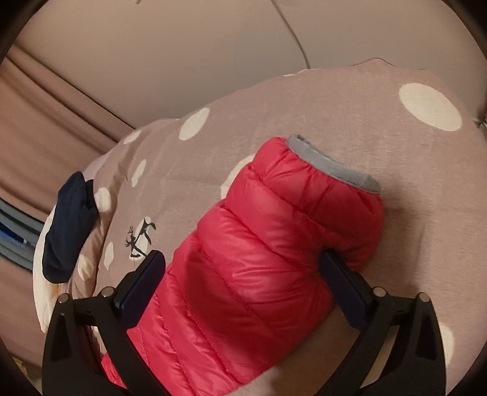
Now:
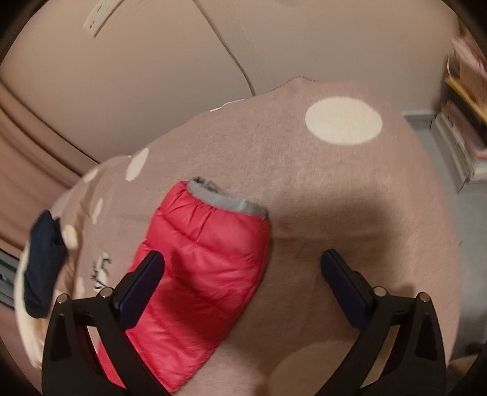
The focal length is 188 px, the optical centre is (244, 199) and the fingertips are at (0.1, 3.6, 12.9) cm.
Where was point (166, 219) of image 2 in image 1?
[265, 185]
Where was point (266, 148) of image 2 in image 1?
[365, 117]
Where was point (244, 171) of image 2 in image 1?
[345, 136]
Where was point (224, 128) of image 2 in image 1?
[311, 91]
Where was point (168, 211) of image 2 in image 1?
[269, 174]
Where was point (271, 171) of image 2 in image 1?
[375, 140]
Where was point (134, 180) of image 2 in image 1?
[191, 139]
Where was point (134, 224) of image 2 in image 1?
[193, 185]
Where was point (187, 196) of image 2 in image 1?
[293, 158]
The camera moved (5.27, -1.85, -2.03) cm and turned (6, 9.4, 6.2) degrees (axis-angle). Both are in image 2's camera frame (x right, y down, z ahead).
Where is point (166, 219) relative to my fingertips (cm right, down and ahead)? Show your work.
Match in image 1: (265, 185)
Lens distortion: too large to triangulate
Estimated depth ≈ 13.5 cm
Right of the camera ≈ -6.0 cm
Down from the camera ≈ 1.6 cm
Offset = (right, down, depth) − fingertips = (-6.0, 1.6, 13.5) − (0.1, 3.6, 12.9) = (-6.1, -2.0, 0.6) cm
Is that point where the fingertips would close? no
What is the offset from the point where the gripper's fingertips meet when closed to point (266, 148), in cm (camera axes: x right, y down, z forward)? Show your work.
Match in image 1: (365, 117)
Lens distortion: too large to triangulate
Estimated depth ≈ 16.1 cm
Right of the camera = (x − centre x) × depth / focal length = (266 − 244) × 16.1 / 188 = 1.9 cm
Down from the camera = (y − centre y) × depth / focal length = (148 − 199) × 16.1 / 188 = -4.4 cm
Offset = (right, down, depth) − fingertips = (1.9, -4.4, 16.1) − (0.1, 3.6, 12.9) = (1.8, -8.0, 3.2) cm
Is that point where the fingertips would close? no
